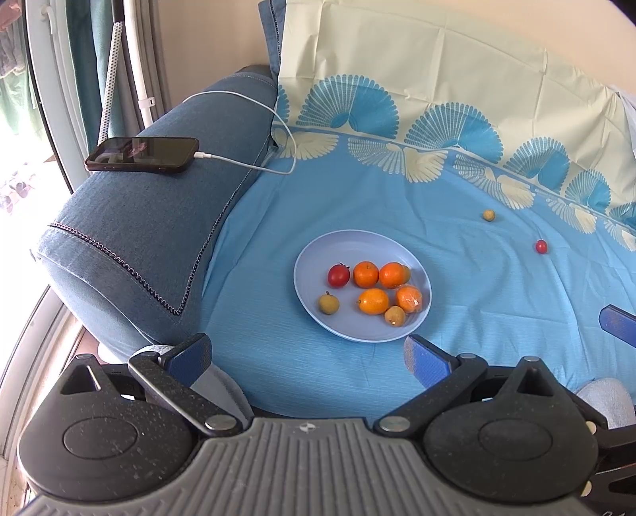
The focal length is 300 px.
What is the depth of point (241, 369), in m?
0.333
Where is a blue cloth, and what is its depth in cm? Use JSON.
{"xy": [507, 301], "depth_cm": 41.2}
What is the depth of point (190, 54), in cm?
75.5
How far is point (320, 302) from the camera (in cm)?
37.7
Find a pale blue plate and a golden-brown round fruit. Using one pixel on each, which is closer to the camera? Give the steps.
Pale blue plate: at (349, 248), depth ≈ 45.6 cm
Golden-brown round fruit: at (374, 300), depth ≈ 37.1 cm
Compare the depths: 37.1 < 45.6
Closer: golden-brown round fruit
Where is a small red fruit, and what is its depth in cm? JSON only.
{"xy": [541, 246], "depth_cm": 49.4}
